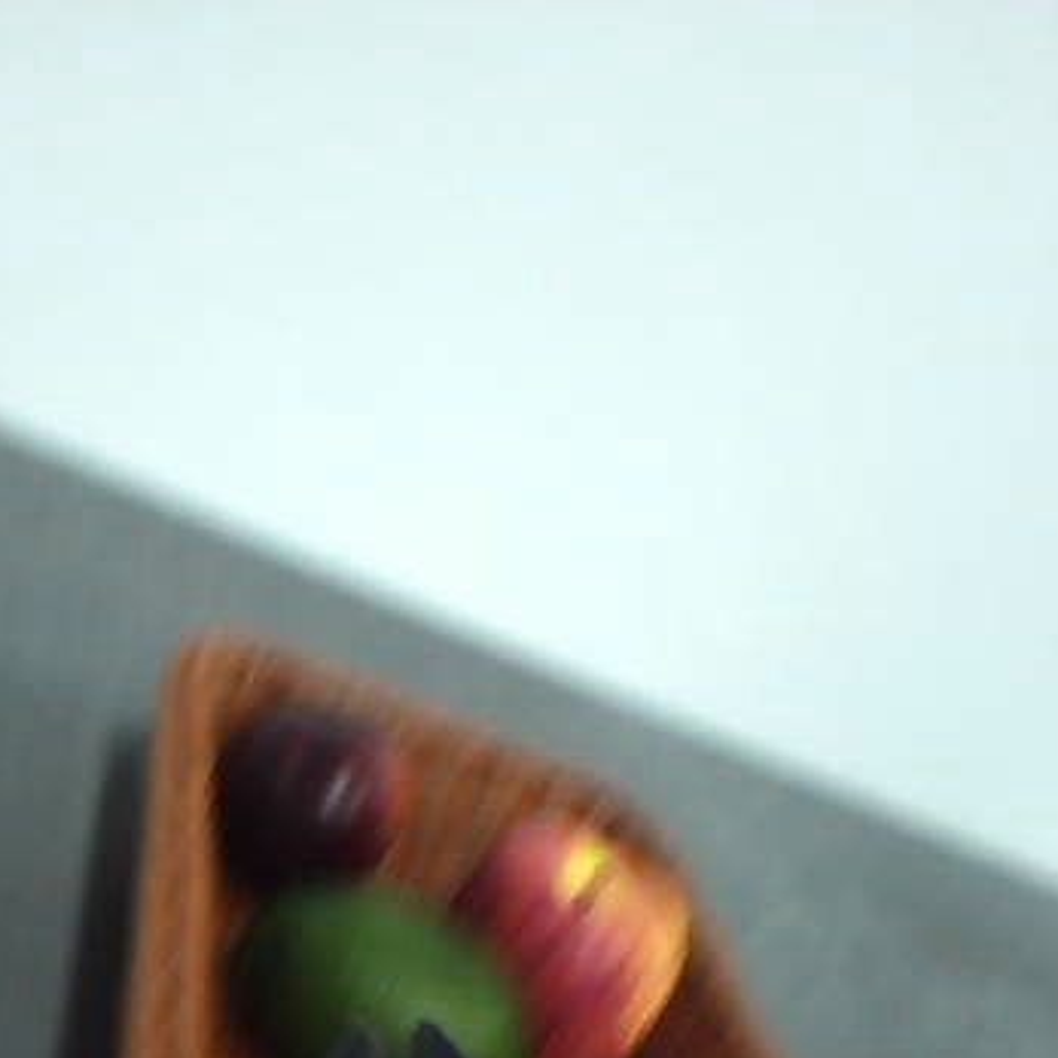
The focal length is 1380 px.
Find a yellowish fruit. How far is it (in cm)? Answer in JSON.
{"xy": [376, 977], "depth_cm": 35.3}
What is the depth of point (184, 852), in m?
0.345
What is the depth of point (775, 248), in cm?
71.0
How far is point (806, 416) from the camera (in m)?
0.760
